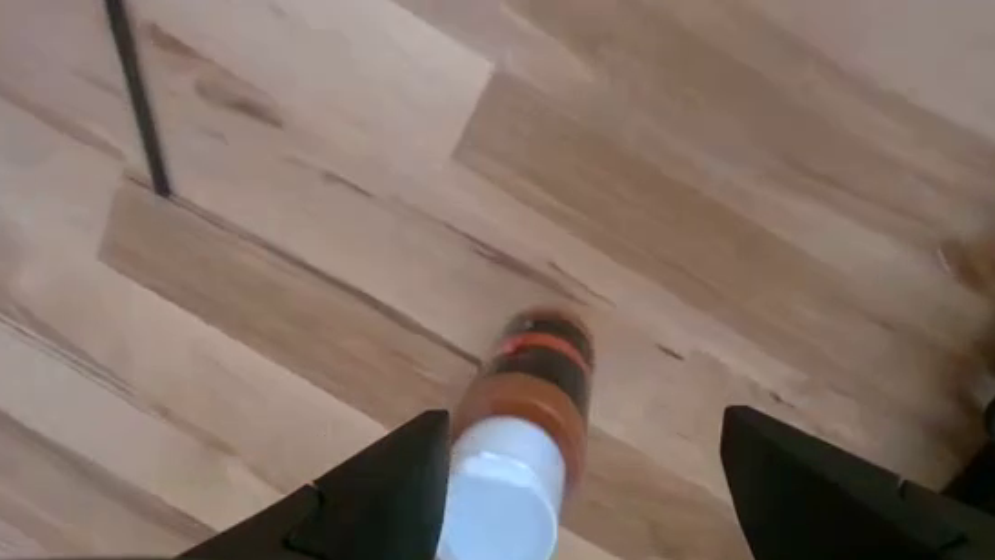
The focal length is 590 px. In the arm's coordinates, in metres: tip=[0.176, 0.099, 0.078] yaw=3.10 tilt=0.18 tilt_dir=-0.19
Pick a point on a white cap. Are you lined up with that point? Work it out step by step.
White cap: pixel (506, 473)
Going straight down, the gripper lands at: (624, 293)
Error right in the image ≈ -0.018 m
Error up in the image ≈ -0.014 m
Image right, in the arm's axes = (cos(yaw), sin(yaw)) = (cos(3.10), sin(3.10)) = (-0.999, 0.042)
Image up, in the arm's axes = (-sin(yaw), cos(yaw)) = (-0.042, -0.999)
Move = error right × image right + error up × image up = -0.018 × (-0.999, 0.042) + (-0.014) × (-0.042, -0.999) = (0.019, 0.013) m
Target = tip + move = (0.176, 0.099) + (0.019, 0.013) = (0.195, 0.112) m
Length of the move = √(0.019² + 0.013²) = 0.023 m
Lined up (within 0.02 m)? 0.023 ≥ 0.02, so no
